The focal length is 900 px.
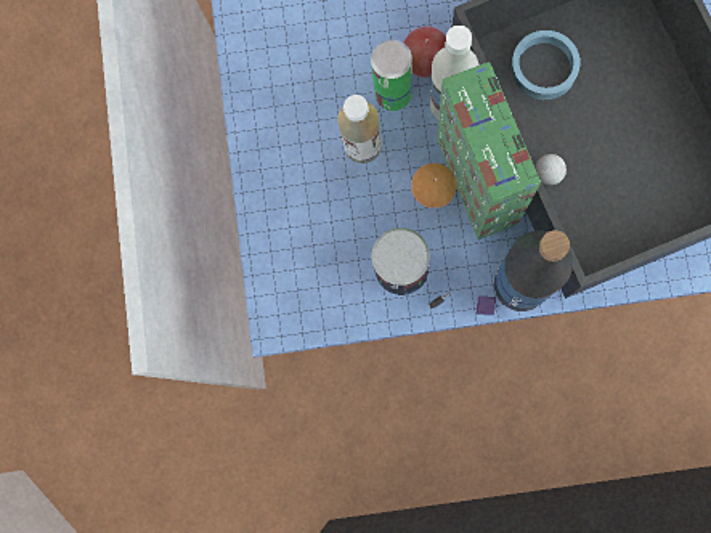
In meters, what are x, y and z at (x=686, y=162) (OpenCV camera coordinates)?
(0.462, -0.144, 1.236)

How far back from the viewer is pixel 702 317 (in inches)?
78.43

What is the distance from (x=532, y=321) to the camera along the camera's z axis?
201.5 centimetres

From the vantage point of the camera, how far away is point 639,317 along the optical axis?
2.00m

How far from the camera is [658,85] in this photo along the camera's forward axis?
1255 mm

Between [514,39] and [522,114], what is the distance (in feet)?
0.37

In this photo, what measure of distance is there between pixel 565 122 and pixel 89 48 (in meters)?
1.36

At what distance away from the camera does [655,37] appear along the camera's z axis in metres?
1.27

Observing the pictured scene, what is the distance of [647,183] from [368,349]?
0.93m

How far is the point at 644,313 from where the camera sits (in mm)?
2002

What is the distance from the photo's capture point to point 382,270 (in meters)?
1.13

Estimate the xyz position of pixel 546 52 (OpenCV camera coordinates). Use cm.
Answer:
(27.4, -30.6, 127.4)

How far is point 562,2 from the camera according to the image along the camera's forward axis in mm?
1275
